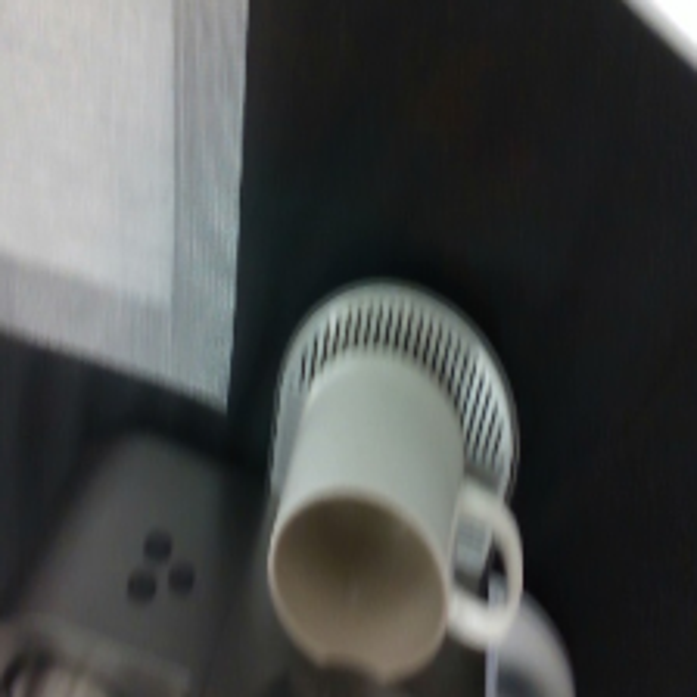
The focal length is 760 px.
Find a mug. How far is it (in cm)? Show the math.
Location: (374, 493)
Edges: (269, 556), (464, 482)
Apparent span = sqrt((464 - 269)^2 + (556 - 482)^2) = 209 px
Real span: about 11.0 cm
Depth = focal length * real span / apparent span = 760 * 11.0 / 209 = 40.0 cm
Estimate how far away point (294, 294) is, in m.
0.47
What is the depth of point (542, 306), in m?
0.44
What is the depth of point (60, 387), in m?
0.53
